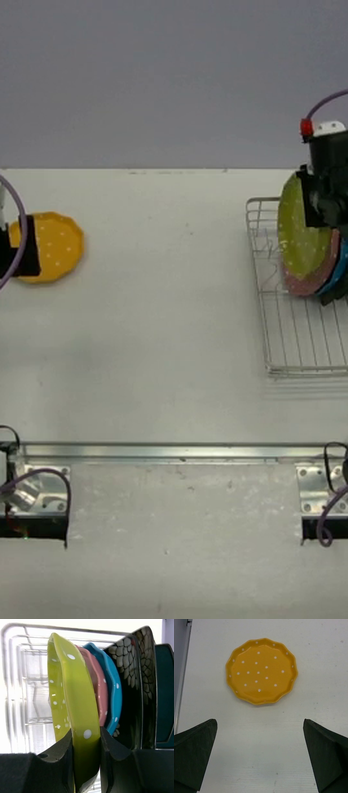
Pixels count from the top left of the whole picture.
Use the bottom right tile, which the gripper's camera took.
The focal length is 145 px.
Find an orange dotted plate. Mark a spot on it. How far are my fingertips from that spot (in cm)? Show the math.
Where the fingertips would meet: pixel (259, 722), depth: about 14.9 cm
Orange dotted plate: pixel (261, 671), depth: about 39.9 cm
Forward = object depth - fingertip depth = 39.9 - 14.9 = 25.0 cm
Right of the fingertips: about -0.5 cm
Down from the fingertips: about -11.3 cm
Straight-line distance = sqrt(forward^2 + right^2 + down^2) = sqrt(25.0^2 + (-0.5)^2 + (-11.3)^2) = 27.4 cm
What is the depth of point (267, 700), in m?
0.378
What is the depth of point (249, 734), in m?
0.371
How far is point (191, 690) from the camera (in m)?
0.405
